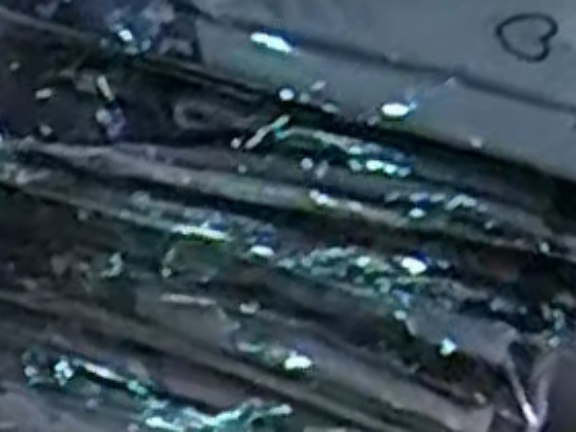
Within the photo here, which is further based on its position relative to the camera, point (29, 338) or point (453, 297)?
point (29, 338)

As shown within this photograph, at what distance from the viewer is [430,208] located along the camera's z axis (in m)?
0.404

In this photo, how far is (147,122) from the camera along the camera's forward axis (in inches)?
16.39

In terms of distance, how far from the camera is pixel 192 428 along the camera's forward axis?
461mm

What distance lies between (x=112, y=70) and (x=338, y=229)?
8.1 cm

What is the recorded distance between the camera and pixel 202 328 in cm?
44.7

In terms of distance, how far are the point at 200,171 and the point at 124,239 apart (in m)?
0.043

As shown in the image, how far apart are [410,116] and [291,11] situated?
0.154ft

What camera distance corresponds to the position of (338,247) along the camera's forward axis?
1.368 ft

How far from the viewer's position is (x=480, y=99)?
39.5 centimetres

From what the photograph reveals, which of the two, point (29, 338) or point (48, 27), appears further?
point (29, 338)

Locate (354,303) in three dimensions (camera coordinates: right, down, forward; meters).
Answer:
(0.020, 0.026, 0.422)

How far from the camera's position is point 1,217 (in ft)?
1.487

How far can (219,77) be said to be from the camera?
406 millimetres

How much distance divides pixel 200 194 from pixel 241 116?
2.9cm

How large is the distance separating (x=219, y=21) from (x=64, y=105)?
0.054 m

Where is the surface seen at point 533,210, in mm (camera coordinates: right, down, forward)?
(67, -1, 395)

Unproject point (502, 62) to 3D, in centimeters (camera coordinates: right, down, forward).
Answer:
(5.9, -4.3, 40.0)

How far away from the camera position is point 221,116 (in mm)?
409

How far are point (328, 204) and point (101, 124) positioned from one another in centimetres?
7.2

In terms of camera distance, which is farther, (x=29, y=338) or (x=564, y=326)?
(x=29, y=338)
